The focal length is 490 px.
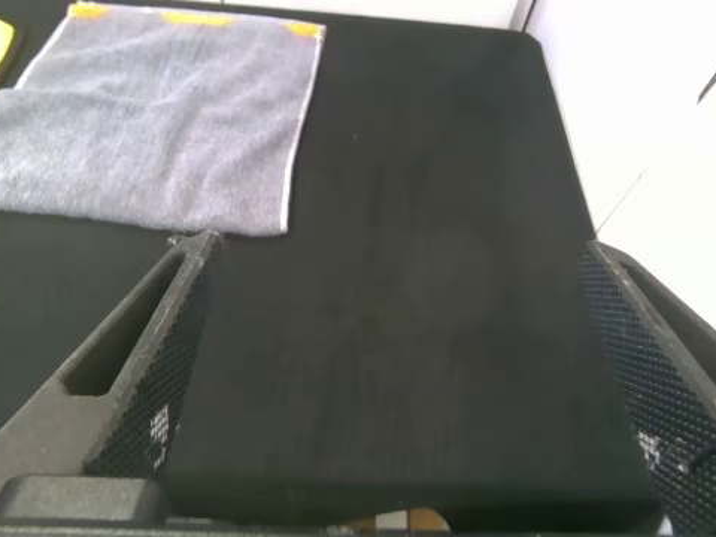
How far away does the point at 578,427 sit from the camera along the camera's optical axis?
0.363 metres

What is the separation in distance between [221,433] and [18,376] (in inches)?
6.29

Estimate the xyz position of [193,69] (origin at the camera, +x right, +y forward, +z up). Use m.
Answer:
(-0.189, 0.557, 0.229)

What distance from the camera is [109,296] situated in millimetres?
400

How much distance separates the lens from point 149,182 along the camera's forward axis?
0.462 m

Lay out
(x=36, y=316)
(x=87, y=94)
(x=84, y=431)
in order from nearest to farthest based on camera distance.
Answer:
(x=84, y=431)
(x=36, y=316)
(x=87, y=94)

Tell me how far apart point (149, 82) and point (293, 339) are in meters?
0.355

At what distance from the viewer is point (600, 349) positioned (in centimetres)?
40.0

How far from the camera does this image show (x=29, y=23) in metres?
0.592

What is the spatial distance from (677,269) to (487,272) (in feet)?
0.479

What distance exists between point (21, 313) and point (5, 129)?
22.2 centimetres

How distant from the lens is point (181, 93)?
53.0 centimetres

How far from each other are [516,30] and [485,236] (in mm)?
387

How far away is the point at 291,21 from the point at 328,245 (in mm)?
353

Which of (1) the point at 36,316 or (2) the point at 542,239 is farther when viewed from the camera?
(2) the point at 542,239

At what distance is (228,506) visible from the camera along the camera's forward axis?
0.333 metres

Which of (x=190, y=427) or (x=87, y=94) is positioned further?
(x=87, y=94)

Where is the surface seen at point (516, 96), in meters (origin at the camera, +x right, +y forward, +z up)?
(0.192, 0.583, 0.207)

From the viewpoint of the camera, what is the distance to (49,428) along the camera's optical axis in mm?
72

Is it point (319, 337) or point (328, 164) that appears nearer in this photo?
point (319, 337)

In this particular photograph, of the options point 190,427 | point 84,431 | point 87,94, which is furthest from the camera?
point 87,94

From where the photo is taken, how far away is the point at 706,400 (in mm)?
79

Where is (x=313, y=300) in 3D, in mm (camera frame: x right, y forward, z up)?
(-37, 409, -27)
